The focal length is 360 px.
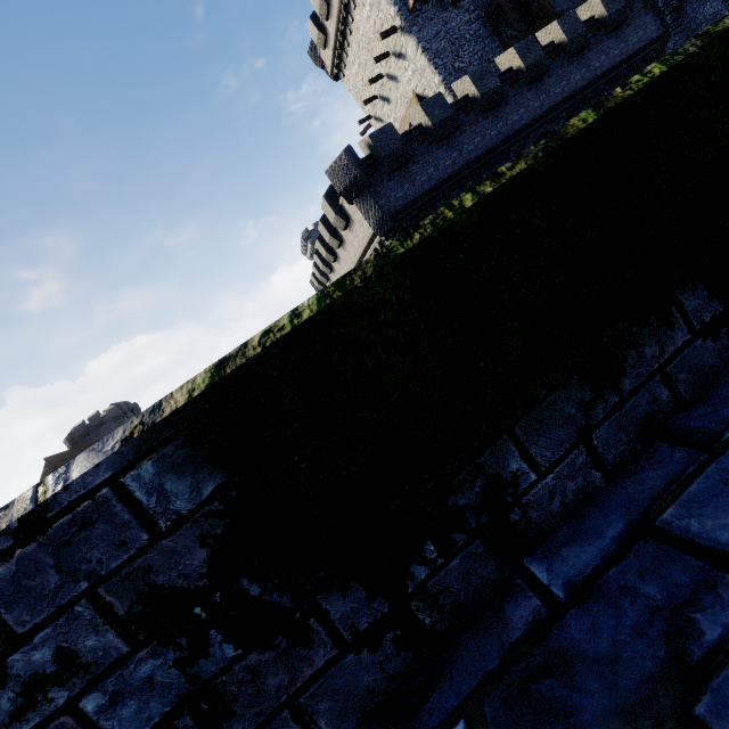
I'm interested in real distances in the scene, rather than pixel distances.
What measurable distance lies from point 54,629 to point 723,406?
194 cm

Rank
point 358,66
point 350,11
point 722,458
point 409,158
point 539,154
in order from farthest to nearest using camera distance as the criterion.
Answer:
point 358,66 > point 350,11 > point 409,158 > point 539,154 > point 722,458

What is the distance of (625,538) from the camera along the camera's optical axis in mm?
993

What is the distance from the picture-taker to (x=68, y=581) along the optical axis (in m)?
0.88

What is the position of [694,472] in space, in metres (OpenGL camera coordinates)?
(0.90, -0.29, -0.99)

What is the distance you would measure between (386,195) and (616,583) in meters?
18.1

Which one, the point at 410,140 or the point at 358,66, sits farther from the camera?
the point at 358,66

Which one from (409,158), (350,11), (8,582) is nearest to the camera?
(8,582)

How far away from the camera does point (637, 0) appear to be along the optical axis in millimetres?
19953

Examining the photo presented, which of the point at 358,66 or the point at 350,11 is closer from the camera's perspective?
the point at 350,11

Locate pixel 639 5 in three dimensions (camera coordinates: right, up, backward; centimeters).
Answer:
(1507, 1969, -1997)

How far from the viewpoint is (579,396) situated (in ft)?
3.80

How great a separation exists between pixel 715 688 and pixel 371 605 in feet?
2.33

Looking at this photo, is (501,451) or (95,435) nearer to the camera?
(501,451)

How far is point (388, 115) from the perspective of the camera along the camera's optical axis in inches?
1163

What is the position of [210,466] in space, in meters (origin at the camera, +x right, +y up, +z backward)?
(-0.40, -0.27, -0.95)

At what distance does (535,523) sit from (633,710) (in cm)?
46

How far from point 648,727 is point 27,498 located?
140 centimetres

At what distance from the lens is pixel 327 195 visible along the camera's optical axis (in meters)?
19.3

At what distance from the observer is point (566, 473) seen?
1142 mm

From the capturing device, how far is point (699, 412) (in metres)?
1.16

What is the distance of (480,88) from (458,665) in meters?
22.3

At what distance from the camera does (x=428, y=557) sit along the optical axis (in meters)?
1.05
